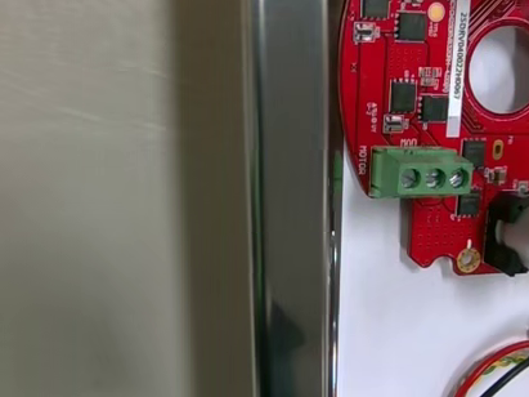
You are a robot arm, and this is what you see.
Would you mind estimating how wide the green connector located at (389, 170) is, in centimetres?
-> 1.1 centimetres
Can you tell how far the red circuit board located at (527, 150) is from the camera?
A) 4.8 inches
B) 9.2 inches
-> A
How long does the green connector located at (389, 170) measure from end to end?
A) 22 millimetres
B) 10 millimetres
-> A
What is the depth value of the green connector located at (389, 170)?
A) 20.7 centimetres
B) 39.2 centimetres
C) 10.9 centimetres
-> C
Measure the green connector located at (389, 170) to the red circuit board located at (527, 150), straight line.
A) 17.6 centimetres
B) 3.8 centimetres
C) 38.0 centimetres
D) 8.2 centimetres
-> B
